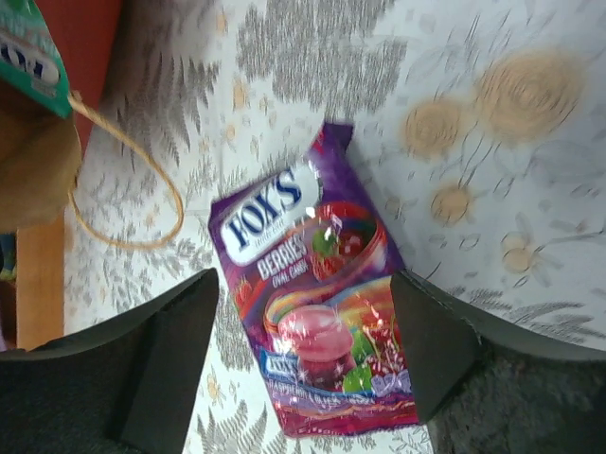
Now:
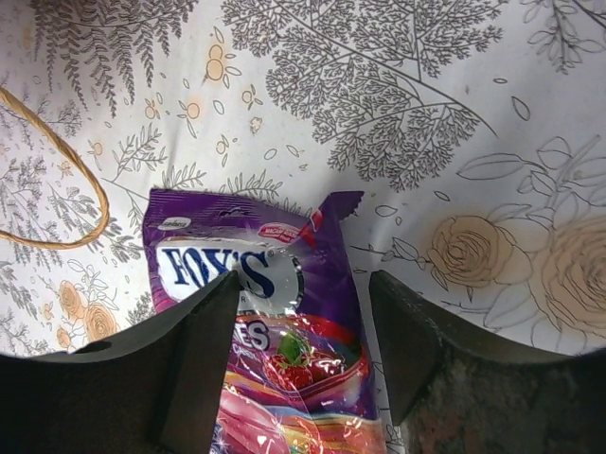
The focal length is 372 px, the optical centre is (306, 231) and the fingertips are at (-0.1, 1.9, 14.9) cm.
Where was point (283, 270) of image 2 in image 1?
[305, 176]
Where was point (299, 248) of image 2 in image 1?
[313, 155]
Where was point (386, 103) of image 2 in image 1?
[349, 60]
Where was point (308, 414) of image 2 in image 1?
[353, 290]
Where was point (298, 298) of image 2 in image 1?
[320, 195]
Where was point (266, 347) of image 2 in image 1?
[306, 251]
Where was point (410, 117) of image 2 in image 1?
[366, 61]
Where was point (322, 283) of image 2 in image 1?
[333, 176]
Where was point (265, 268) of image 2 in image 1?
[293, 181]
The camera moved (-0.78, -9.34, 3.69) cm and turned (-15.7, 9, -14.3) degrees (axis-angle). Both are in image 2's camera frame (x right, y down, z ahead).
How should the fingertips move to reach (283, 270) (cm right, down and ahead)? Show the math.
In image 1: (305, 176)
Lens distortion: small
Without the rotation = (305, 176) rotated by (15.7, -9, 14.3) degrees = (272, 58)
Shift in y = 58 - 270 = -212 px
Pixels from centre = 58 - 231 = -173 px
Depth = (focal length × move down - pixels from centre × move ahead) / shift = (372 × (-9.34) - (-173) × 3.69) / (-212) = (-3474.48 - (-638.37)) / (-212) = -2836.11 / (-212) = 13.4 cm
Right of the camera = (x - centre x) × depth / focal length = (283 - 306) × 13.4 / 372 = -0.8 cm
Down from the camera = (y - centre y) × depth / focal length = (270 - 231) × 13.4 / 372 = 1.4 cm
From the fingertips = (right, down, depth) - fingertips = (-0.8, 1.4, 13.4) - (-0.1, 1.9, 14.9) = (-0.7, -0.5, -1.5) cm
Between the fingers? maybe
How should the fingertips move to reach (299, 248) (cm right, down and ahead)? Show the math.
In image 1: (313, 155)
Lens distortion: small
Without the rotation = (313, 155) rotated by (15.7, -9, 14.3) degrees = (287, 37)
Shift in y = 37 - 248 = -211 px
Pixels from centre = 37 - 231 = -194 px
Depth = (focal length × move down - pixels from centre × move ahead) / shift = (372 × (-9.34) - (-194) × 3.69) / (-211) = (-3474.48 - (-715.86)) / (-211) = -2758.62 / (-211) = 13.1 cm
Right of the camera = (x - centre x) × depth / focal length = (299 - 306) × 13.1 / 372 = -0.2 cm
Down from the camera = (y - centre y) × depth / focal length = (248 - 231) × 13.1 / 372 = 0.6 cm
From the fingertips = (right, down, depth) - fingertips = (-0.2, 0.6, 13.1) - (-0.1, 1.9, 14.9) = (-0.1, -1.3, -1.8) cm
Between the fingers? no
